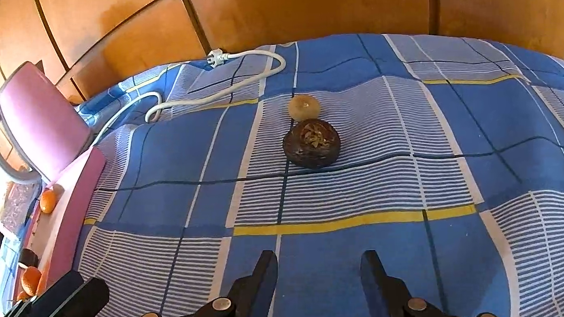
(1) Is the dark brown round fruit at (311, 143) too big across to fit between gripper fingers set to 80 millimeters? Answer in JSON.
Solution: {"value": false}
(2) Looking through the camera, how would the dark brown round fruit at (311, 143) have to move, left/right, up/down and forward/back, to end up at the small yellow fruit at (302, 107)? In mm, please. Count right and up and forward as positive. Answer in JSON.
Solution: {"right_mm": -9, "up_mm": 38, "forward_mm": 32}
